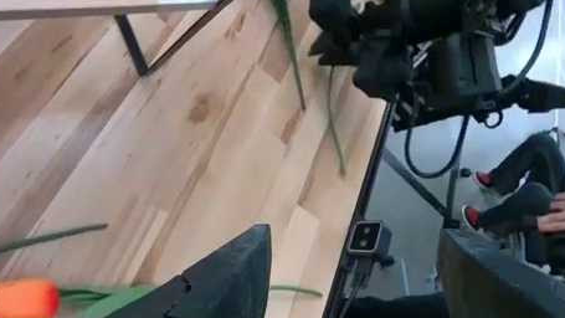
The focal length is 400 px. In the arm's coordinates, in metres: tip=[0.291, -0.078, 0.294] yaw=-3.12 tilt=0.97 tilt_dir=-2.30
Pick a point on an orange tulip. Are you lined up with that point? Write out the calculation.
Orange tulip: pixel (18, 302)
Where the gripper would land if it went straight down: (66, 283)
Offset right in the image ~ -0.033 m
Offset up in the image ~ -0.014 m
Image right, in the arm's axes = (cos(yaw), sin(yaw)) = (cos(-3.12), sin(-3.12)) = (-1.000, -0.022)
Image up, in the arm's axes = (-sin(yaw), cos(yaw)) = (0.022, -1.000)
Move = offset right * image right + offset up * image up = -0.033 * (-1.000, -0.022) + (-0.014) * (0.022, -1.000) = (0.033, 0.015) m
Goal = tip + move = (0.291, -0.078) + (0.033, 0.015) = (0.324, -0.063) m
Distance to move = sqrt(0.033**2 + 0.015**2) = 0.036 m
Lined up (within 0.02 m)? 0.036 >= 0.02, so no
